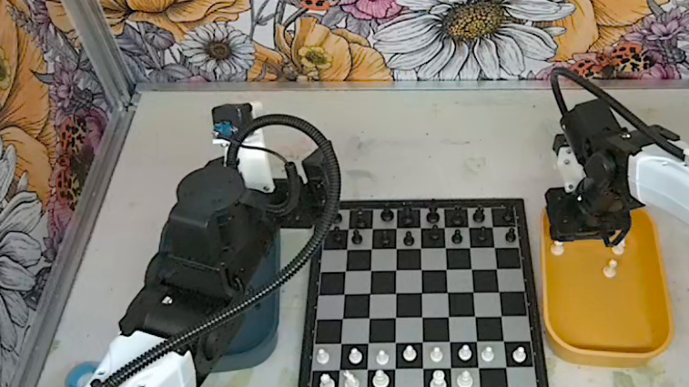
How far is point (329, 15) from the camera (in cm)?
115.7
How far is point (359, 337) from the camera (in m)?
0.92
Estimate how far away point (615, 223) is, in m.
0.87
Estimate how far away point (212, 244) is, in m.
0.57
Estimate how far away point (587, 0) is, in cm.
114.0
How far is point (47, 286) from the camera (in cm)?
104.3
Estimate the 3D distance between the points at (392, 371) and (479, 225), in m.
0.26
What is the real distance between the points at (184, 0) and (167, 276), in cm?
66.1
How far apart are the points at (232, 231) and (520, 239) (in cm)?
51.7
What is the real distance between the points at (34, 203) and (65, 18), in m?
0.30
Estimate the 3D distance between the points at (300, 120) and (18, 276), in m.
0.62
